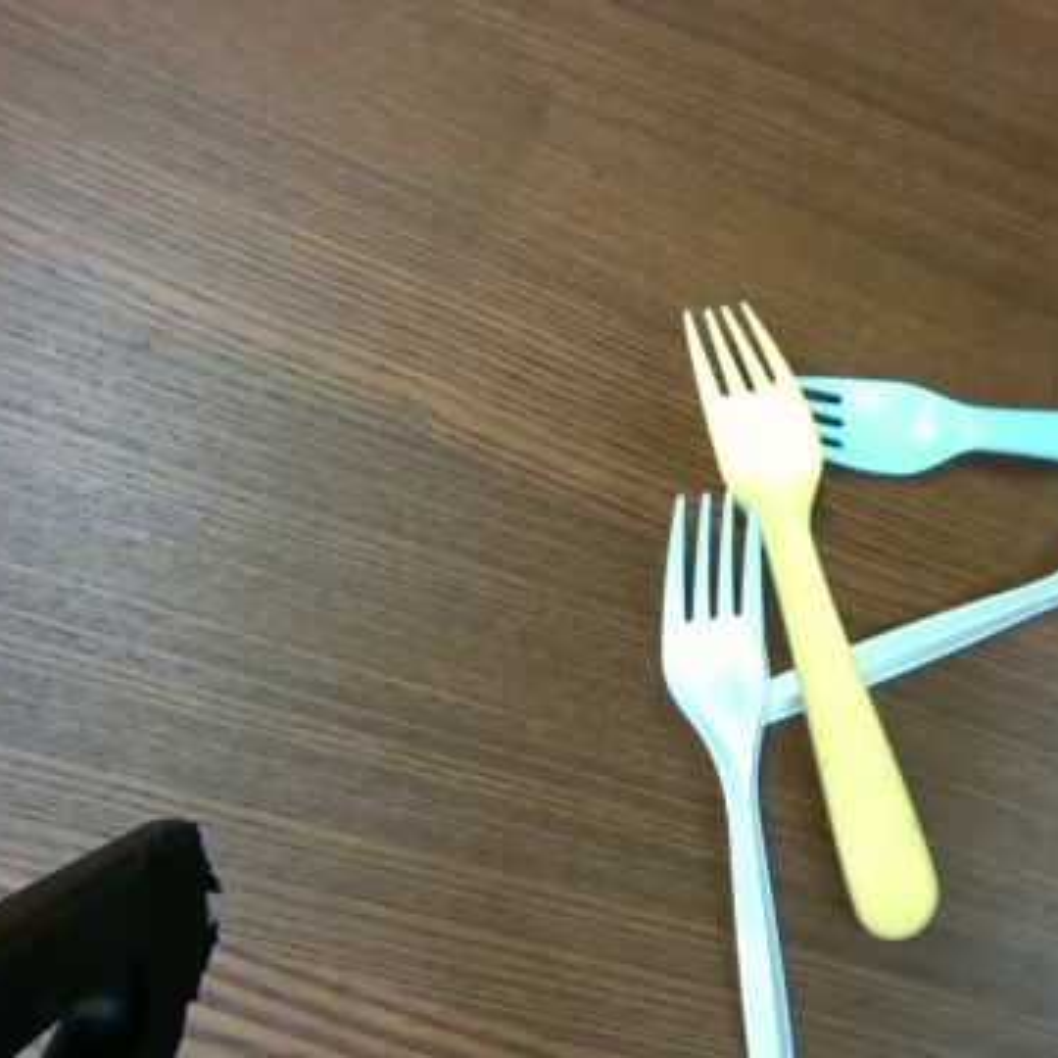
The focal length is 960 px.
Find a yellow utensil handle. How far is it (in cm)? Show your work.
Position in the image: (886, 862)
Opposite edges: (789, 524), (906, 934)
Apparent span = sqrt((906 - 789)^2 + (934 - 524)^2) = 426 px
Real span ≈ 10.2 cm
Depth = focal length * real span / apparent span = 960 * 10.2 / 426 = 23.0 cm
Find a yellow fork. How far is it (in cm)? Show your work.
Position in the image: (768, 451)
Opposite edges: (728, 310), (907, 937)
Apparent span = sqrt((907 - 728)^2 + (937 - 310)^2) = 652 px
Real span ≈ 16.1 cm
Depth = focal length * real span / apparent span = 960 * 16.1 / 652 = 23.7 cm
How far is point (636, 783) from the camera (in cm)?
22.8
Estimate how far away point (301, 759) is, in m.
0.212
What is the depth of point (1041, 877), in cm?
24.6
